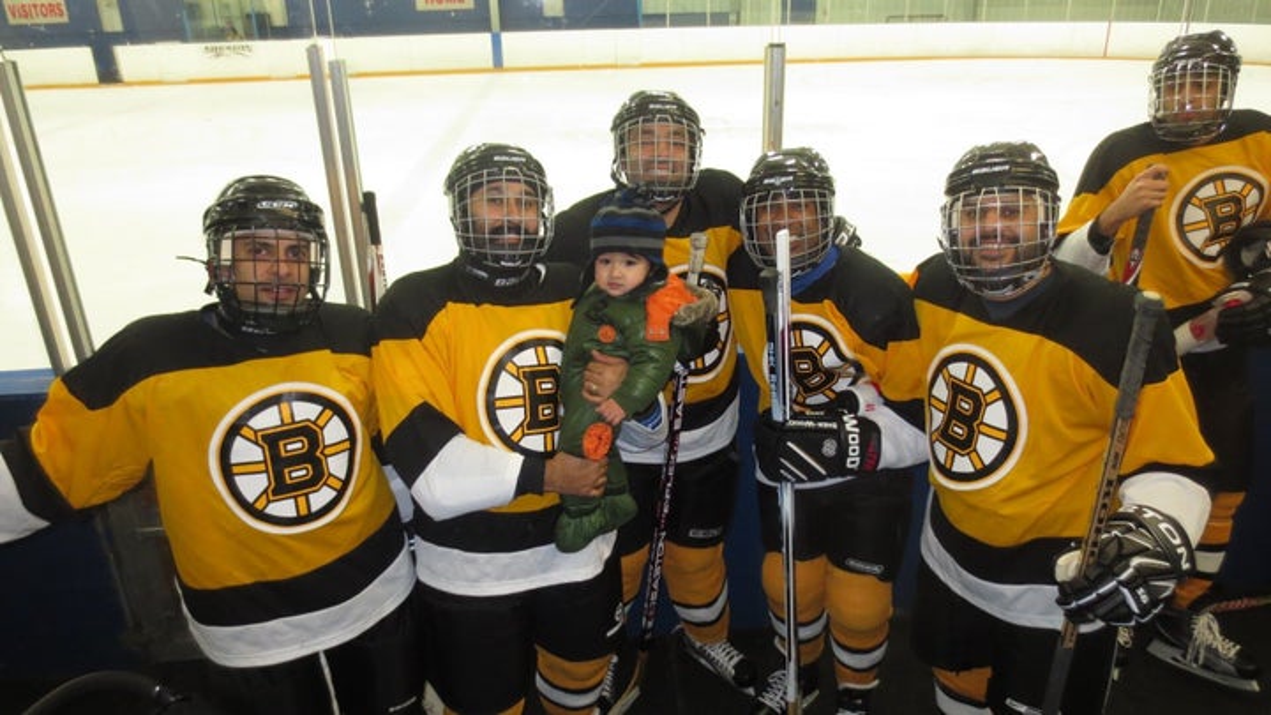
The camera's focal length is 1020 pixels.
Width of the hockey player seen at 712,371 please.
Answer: 55.7 centimeters.
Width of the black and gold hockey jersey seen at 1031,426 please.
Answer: 64.8 centimeters.
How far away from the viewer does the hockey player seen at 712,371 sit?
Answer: 254.5 centimeters.
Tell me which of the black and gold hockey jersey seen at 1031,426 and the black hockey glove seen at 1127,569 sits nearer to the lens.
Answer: The black hockey glove.
